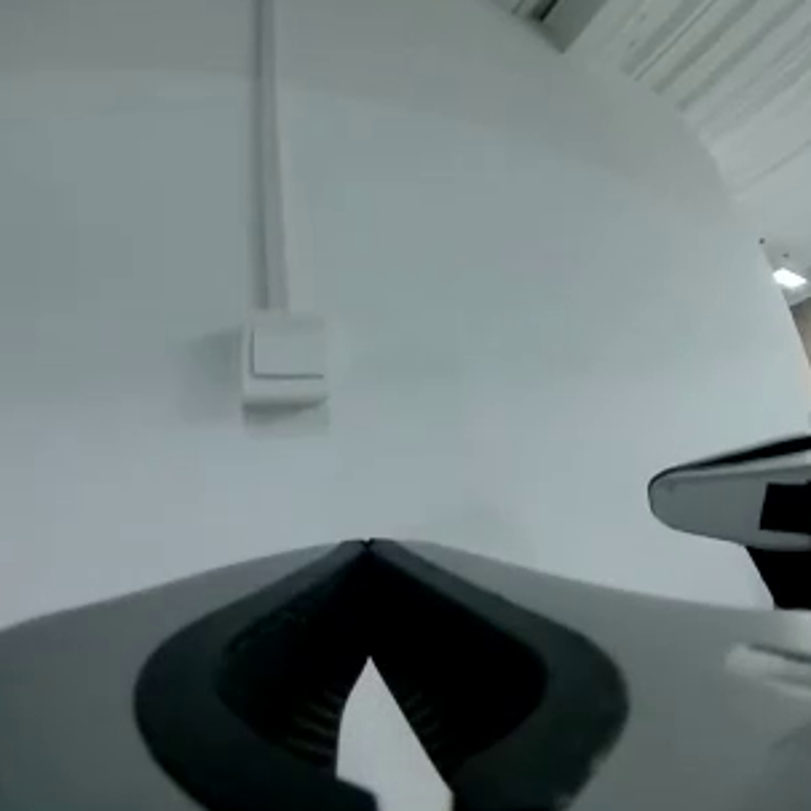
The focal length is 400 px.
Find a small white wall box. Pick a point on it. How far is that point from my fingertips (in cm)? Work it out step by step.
Where the fingertips would meet: at (405, 535), depth ≈ 11.0 cm
Small white wall box: at (285, 351), depth ≈ 36.6 cm
Forward = object depth - fingertip depth = 36.6 - 11.0 = 25.6 cm
Right of the fingertips ≈ -9.3 cm
Down from the fingertips ≈ -5.2 cm
Straight-line distance = sqrt(forward^2 + right^2 + down^2) = sqrt(25.6^2 + (-9.3)^2 + (-5.2)^2) = 27.7 cm
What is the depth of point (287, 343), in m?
0.370
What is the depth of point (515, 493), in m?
0.462
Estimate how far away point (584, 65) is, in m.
1.165
